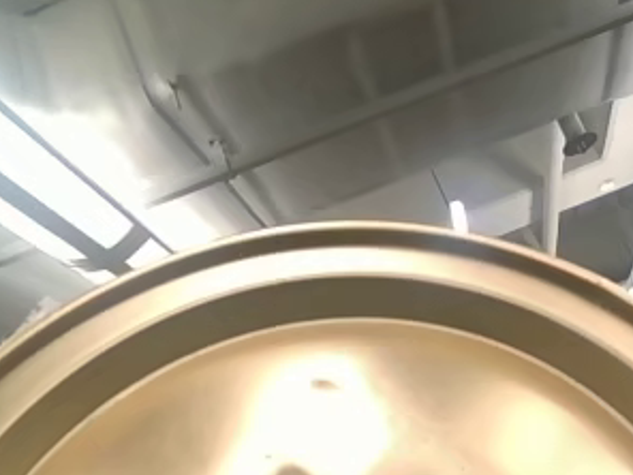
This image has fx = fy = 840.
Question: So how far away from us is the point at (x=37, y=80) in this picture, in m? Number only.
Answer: 2.33

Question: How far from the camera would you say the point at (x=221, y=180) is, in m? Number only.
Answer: 2.57

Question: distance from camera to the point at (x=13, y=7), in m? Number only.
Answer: 2.49

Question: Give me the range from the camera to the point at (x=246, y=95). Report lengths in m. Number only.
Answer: 2.29

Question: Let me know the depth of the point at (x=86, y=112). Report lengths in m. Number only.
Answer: 2.25

